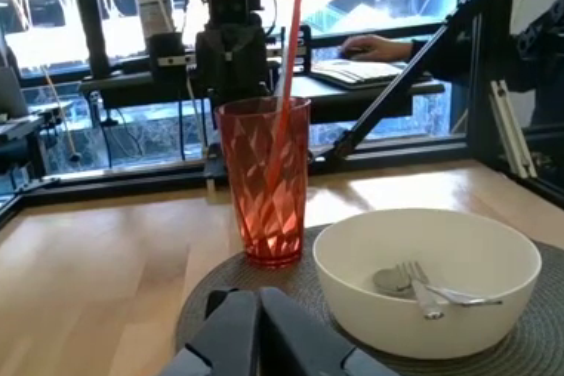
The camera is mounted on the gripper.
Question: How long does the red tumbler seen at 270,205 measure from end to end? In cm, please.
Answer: 17.2 cm

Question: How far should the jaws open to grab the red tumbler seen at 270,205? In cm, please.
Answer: 7.2 cm

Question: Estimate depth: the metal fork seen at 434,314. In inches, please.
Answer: 11.1 in

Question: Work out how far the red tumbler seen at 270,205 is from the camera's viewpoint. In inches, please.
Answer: 17.9 in

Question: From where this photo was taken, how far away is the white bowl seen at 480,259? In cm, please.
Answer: 37.7 cm

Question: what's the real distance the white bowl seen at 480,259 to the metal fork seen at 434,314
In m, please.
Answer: 0.128 m

